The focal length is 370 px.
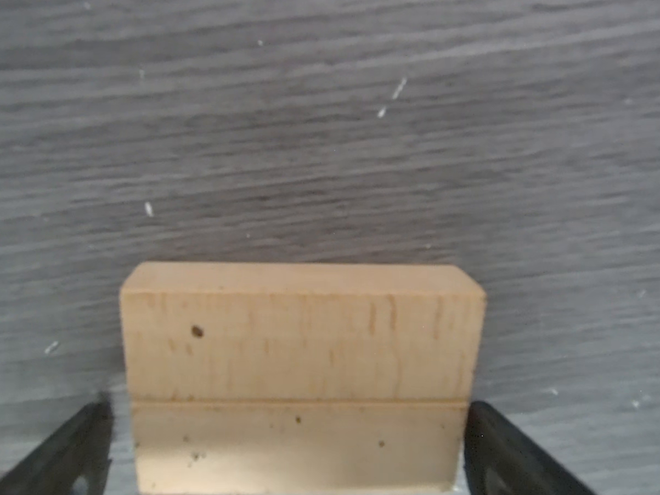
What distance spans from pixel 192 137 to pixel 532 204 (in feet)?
0.263

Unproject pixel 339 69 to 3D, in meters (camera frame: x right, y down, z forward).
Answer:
(0.002, -0.036, 0.077)

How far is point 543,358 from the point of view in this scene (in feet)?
0.356

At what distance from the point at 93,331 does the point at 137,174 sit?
0.039 meters

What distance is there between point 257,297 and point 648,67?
9.7 cm

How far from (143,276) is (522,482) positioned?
8.7 centimetres

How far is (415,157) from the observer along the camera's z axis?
0.086 meters

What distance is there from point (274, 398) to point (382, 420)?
0.082 ft

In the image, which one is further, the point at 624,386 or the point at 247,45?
the point at 624,386

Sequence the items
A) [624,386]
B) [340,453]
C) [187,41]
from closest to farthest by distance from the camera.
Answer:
1. [187,41]
2. [340,453]
3. [624,386]

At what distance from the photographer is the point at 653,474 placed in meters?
0.127

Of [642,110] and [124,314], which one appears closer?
[124,314]

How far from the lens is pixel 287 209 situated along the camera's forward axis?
8.4 centimetres

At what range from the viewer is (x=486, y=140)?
87 millimetres

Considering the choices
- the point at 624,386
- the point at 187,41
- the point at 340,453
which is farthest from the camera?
the point at 624,386

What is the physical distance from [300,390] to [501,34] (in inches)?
3.28

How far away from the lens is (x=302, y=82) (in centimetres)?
7.6

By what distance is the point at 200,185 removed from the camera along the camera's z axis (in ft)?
0.259

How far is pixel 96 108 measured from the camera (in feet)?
0.231

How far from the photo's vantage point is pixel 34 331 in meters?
0.083

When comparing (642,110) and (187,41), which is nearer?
(187,41)

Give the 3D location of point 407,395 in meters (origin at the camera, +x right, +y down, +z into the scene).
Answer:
(0.016, 0.030, 0.088)

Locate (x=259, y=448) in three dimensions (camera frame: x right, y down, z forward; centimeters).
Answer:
(-1.7, 4.3, 8.6)
